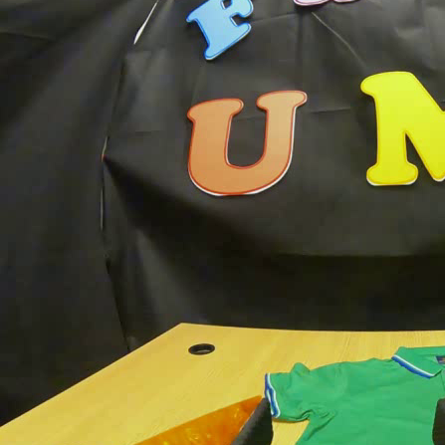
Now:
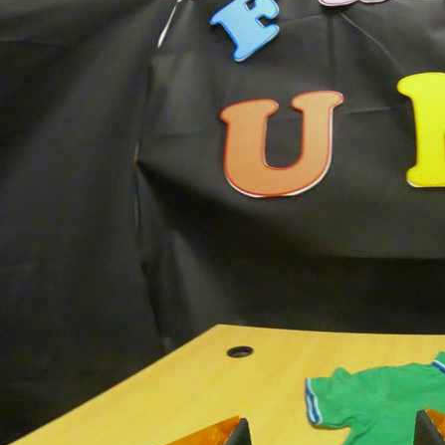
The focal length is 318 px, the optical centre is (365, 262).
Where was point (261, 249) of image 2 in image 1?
[223, 247]
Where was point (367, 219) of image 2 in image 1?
[327, 216]
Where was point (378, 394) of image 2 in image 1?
[337, 388]
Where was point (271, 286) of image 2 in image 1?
[233, 284]
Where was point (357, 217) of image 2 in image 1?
[317, 214]
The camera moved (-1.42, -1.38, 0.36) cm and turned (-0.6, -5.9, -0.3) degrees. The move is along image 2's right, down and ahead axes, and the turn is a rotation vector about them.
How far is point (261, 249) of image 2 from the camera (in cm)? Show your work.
In image 1: (223, 247)
Lens distortion: too large to triangulate
Depth by eye ≈ 69.6 cm
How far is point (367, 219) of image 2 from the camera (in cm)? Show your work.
In image 1: (327, 216)
Lens distortion: too large to triangulate
Depth by eye ≈ 61.7 cm
